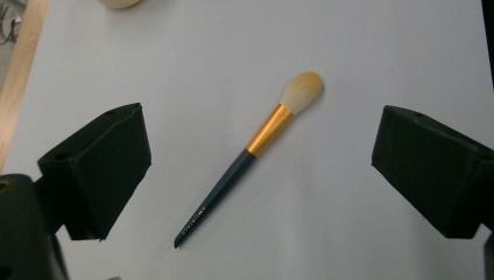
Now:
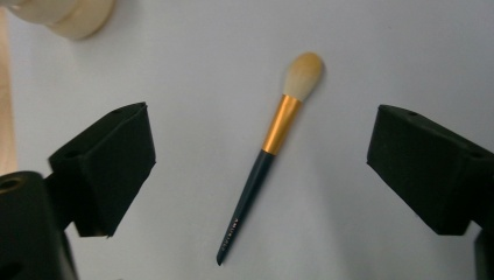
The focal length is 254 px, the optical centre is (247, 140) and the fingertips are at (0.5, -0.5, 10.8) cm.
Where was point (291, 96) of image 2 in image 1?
[286, 107]
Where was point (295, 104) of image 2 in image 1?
[287, 115]
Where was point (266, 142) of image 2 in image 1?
[250, 144]
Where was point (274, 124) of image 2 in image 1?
[262, 130]
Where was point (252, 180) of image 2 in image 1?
[227, 177]
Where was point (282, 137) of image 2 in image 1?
[267, 142]
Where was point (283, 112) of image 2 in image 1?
[274, 121]
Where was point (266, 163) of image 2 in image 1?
[245, 164]
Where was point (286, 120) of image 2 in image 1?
[274, 128]
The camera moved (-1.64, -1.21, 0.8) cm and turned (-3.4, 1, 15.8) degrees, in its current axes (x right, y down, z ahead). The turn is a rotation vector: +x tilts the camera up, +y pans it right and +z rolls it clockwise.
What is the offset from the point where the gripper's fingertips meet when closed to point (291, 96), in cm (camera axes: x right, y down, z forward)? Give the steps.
In image 1: (286, 107)
Lens distortion: small
Without the rotation = (286, 107) rotated by (3.4, -1, -15.8) degrees = (269, 83)
Parallax in x = 269 − 291 = -22 px
Pixels from centre = 269 − 247 = 22 px
Depth = (focal length × move right − pixels from centre × move ahead) / parallax = (254 × (-1.64) − 22 × 0.8) / (-22) = (-416.56 − 17.6) / (-22) = -434.16 / (-22) = 19.7 cm
Right of the camera = (x − centre x) × depth / focal length = (291 − 247) × 19.7 / 254 = 3.4 cm
Down from the camera = (y − centre y) × depth / focal length = (96 − 140) × 19.7 / 254 = -3.4 cm
Offset = (right, down, depth) − fingertips = (3.4, -3.4, 19.7) − (0.5, -0.5, 10.8) = (2.9, -2.9, 8.9) cm
Would closing now pinch that exact spot? no
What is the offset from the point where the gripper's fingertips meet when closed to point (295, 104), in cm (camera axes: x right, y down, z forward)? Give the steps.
In image 1: (287, 115)
Lens distortion: small
Without the rotation = (287, 115) rotated by (3.4, -1, -15.8) degrees = (272, 90)
Parallax in x = 272 − 295 = -23 px
Pixels from centre = 272 − 247 = 25 px
Depth = (focal length × move right − pixels from centre × move ahead) / parallax = (254 × (-1.64) − 25 × 0.8) / (-23) = (-416.56 − 20) / (-23) = -436.56 / (-23) = 19.0 cm
Right of the camera = (x − centre x) × depth / focal length = (295 − 247) × 19.0 / 254 = 3.6 cm
Down from the camera = (y − centre y) × depth / focal length = (104 − 140) × 19.0 / 254 = -2.7 cm
Offset = (right, down, depth) − fingertips = (3.6, -2.7, 19.0) − (0.5, -0.5, 10.8) = (3.1, -2.2, 8.2) cm
Would closing now pinch that exact spot? no
